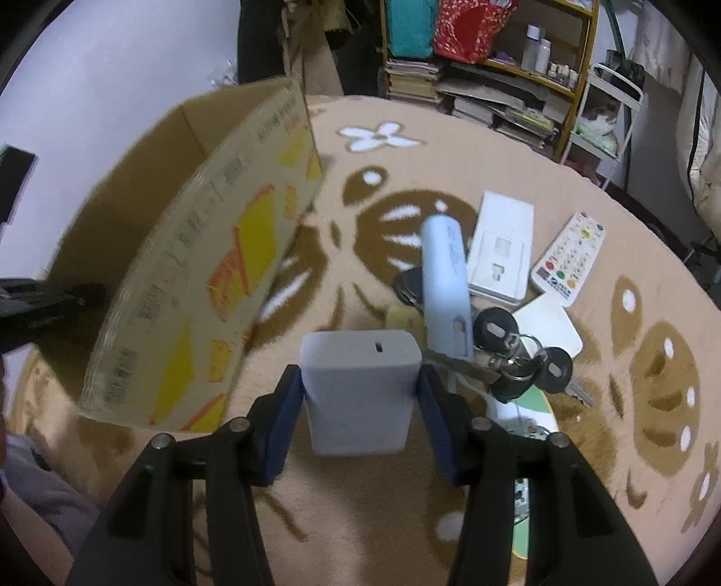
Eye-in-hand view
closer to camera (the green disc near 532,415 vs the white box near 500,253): The green disc
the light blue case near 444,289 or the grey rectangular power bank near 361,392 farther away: The light blue case
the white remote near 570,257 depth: 189 millimeters
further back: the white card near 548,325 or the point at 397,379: The white card near 548,325
